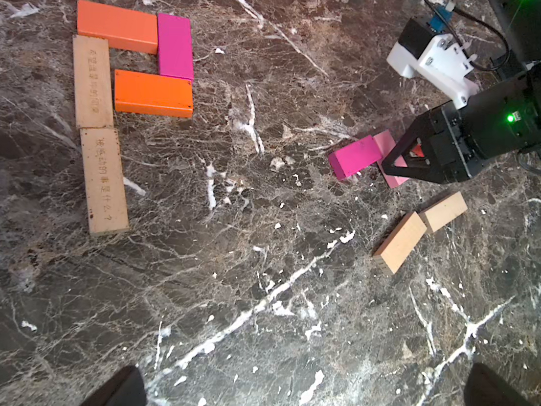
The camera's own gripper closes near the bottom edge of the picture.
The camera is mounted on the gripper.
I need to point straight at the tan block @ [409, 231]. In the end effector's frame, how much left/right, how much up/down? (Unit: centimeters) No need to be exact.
right by 12 / down by 11
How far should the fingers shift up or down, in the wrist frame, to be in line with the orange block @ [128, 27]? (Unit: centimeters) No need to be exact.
up by 8
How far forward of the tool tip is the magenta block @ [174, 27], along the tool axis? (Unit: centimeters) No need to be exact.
27
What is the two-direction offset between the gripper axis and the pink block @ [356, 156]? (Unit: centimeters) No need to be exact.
right by 6 / down by 4
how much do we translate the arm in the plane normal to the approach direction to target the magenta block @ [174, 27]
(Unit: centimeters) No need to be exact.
left by 12 / up by 8
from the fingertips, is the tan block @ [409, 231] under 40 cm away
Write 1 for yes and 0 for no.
1
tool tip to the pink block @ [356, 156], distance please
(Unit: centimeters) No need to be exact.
29
